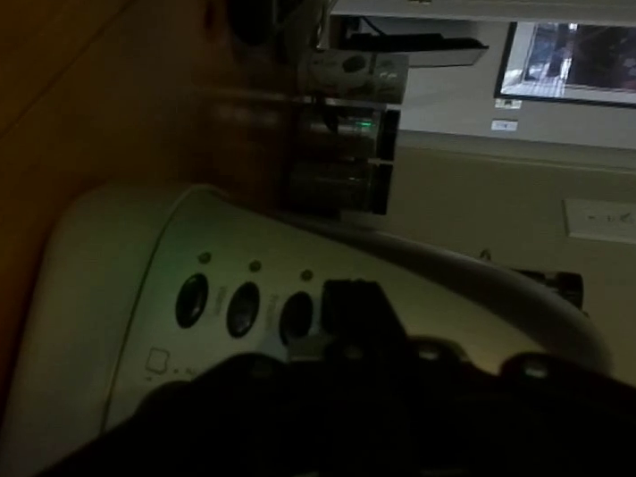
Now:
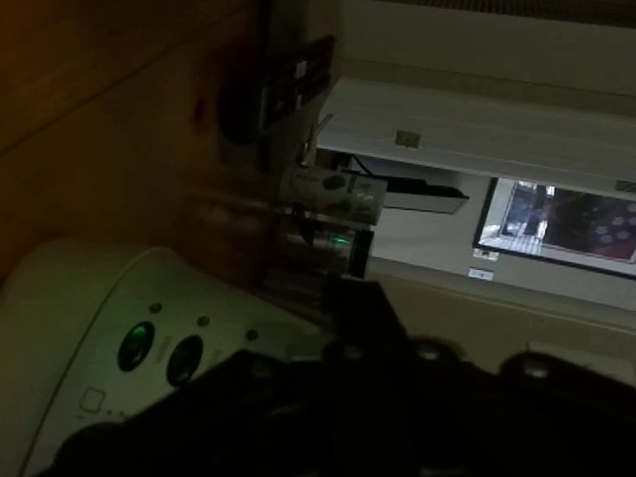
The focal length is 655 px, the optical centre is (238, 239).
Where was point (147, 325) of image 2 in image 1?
[199, 277]
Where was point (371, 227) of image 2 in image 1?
[396, 106]
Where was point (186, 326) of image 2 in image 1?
[239, 273]
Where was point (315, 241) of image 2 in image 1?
[340, 128]
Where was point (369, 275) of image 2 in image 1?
[398, 153]
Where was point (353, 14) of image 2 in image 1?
out of view
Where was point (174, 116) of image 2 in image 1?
[186, 29]
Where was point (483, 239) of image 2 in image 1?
[505, 88]
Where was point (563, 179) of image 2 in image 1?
[586, 15]
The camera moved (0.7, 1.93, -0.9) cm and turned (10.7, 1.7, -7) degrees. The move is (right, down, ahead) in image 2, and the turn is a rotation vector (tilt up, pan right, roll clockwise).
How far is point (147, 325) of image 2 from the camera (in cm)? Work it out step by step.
Match in image 1: (199, 277)
Lens distortion: small
Corrected for the turn = (199, 277) rotated by (-10.7, -1.7, 7) degrees = (166, 396)
Parallax in y = 396 - 325 = 71 px
Pixels from centre = 396 - 239 = 157 px
Depth = (focal length · move down - pixels from centre · move ahead) / parallax = (655 · 1.93 - 157 · (-0.9)) / 71 = (1264.15 - (-141.3)) / 71 = 1405.45 / 71 = 19.8 cm
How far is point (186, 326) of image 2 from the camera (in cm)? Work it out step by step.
Match in image 1: (239, 273)
Lens distortion: small
Corrected for the turn = (239, 273) rotated by (-10.7, -1.7, 7) degrees = (207, 397)
Parallax in y = 397 - 326 = 71 px
Pixels from centre = 397 - 239 = 158 px
Depth = (focal length · move down - pixels from centre · move ahead) / parallax = (655 · 1.93 - 158 · (-0.9)) / 71 = (1264.15 - (-142.2)) / 71 = 1406.35 / 71 = 19.8 cm
